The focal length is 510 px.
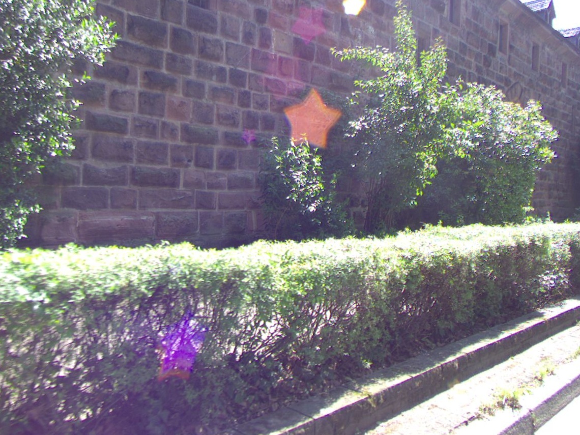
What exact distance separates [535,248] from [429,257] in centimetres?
265

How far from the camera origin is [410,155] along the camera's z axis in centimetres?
1029

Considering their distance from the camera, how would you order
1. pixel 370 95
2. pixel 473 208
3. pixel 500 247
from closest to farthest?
pixel 500 247 < pixel 370 95 < pixel 473 208

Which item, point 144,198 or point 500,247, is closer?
point 500,247

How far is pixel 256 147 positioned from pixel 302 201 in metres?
1.61

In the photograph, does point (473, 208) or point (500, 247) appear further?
point (473, 208)

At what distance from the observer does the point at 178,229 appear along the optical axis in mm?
8886

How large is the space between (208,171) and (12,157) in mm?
4706

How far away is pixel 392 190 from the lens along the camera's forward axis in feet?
39.1

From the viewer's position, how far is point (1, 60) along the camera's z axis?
4.77m

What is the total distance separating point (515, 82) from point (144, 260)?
59.6ft

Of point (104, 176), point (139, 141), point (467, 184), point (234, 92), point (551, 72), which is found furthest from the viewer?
point (551, 72)

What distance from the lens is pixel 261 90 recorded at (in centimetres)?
1045

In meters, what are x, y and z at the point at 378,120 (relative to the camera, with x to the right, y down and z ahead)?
(1.71, -1.86, 10.36)

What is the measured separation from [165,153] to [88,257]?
2.19m

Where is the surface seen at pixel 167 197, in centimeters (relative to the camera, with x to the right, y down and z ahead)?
(-218, -34, 872)

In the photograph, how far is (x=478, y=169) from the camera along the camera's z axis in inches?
579

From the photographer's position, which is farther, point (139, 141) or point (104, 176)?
point (139, 141)

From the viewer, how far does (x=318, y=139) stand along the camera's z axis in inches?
415

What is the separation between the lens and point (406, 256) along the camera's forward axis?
405cm

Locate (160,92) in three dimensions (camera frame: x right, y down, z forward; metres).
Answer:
(-2.27, -2.10, 8.50)

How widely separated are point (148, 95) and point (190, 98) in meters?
0.95

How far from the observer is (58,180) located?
7.13 meters
